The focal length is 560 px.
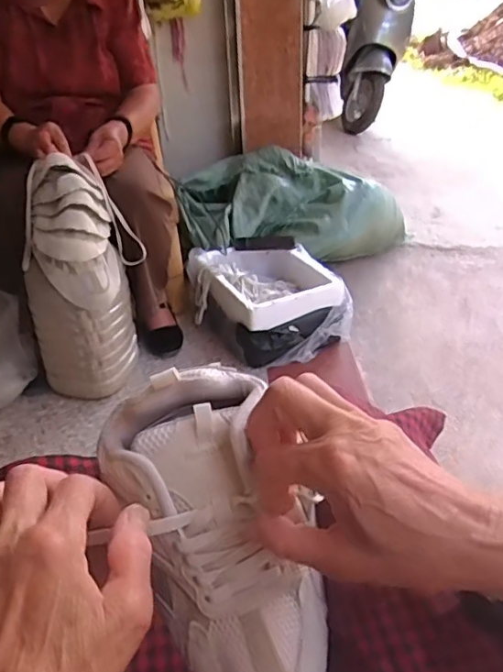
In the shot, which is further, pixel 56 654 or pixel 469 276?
pixel 469 276

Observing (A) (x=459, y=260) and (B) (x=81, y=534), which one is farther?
(A) (x=459, y=260)

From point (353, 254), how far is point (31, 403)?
100.7 centimetres

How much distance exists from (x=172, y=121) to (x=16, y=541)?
1.919 metres

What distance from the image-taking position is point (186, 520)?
0.327m

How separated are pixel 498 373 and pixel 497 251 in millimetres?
781

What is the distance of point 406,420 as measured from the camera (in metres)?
0.419

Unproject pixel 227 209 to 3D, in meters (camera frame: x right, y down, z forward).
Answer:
(-0.068, -0.360, 1.586)

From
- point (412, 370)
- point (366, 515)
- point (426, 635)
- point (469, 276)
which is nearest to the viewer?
point (366, 515)

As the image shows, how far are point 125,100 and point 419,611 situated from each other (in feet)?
3.974

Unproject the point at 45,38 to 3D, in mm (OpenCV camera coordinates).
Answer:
(-443, -638, 1197)

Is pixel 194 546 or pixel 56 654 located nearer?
pixel 56 654

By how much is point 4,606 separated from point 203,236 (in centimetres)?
138.3

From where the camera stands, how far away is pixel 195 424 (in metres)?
0.340

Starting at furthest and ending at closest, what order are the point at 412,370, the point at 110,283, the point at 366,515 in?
the point at 412,370 → the point at 110,283 → the point at 366,515

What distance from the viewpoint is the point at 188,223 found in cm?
163.3

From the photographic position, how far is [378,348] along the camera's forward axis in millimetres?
1399

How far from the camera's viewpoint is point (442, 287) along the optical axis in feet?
5.451

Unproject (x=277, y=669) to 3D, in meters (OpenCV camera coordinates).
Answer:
(0.014, 0.187, 0.314)

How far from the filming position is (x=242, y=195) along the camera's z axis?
162.1 cm

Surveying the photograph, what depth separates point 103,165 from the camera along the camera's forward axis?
1100 mm

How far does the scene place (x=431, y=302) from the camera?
157.9 centimetres

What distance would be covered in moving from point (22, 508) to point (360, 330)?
1246 mm
